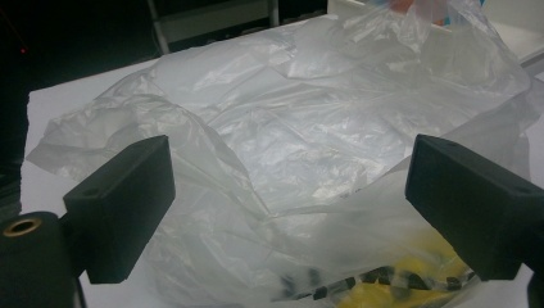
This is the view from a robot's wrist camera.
**Tell me whether the point seen at (289, 128) is closer to the camera than the spot at pixel (96, 146).**
no

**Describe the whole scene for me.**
A robot gripper's two dark fingers reach in from the left and right over a white surface covered by a wrinkled, translucent plastic bag. Something yellow and black shows near the bottom, and there is a white container with colourful items at the top right. The background at the top left is dark, with part of a pale frame visible.

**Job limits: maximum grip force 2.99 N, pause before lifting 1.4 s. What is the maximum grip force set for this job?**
The maximum grip force is 2.99 N.

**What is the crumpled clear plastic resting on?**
It is resting on a white, table-like surface.

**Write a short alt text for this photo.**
A crumpled, see-through plastic bag lies on a white surface between two dark gripper fingers.

